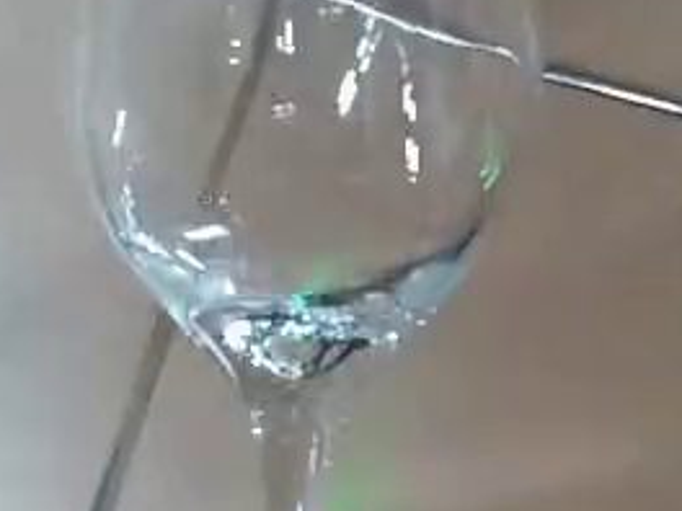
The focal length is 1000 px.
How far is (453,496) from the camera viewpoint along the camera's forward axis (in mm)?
772

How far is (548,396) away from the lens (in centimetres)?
59.9

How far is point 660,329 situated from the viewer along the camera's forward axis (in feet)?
1.692

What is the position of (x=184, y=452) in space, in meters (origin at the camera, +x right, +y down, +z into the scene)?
(-0.125, 0.160, 0.796)

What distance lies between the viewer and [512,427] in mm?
643

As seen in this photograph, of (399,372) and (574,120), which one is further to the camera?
(399,372)

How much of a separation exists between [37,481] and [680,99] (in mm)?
742

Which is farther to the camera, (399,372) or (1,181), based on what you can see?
(399,372)

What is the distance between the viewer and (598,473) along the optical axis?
0.682 meters

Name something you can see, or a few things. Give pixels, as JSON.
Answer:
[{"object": "goblet", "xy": [290, 132]}]

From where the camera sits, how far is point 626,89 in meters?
0.383

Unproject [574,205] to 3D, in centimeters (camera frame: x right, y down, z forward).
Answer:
(10.4, -2.2, 44.5)

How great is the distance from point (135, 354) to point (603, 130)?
1.205 ft

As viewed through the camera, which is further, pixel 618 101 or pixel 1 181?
pixel 1 181

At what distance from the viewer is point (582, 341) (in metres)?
0.540

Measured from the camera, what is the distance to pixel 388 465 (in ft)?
2.426

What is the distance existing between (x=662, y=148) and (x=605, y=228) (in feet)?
0.194

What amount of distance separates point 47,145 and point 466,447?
0.356 m
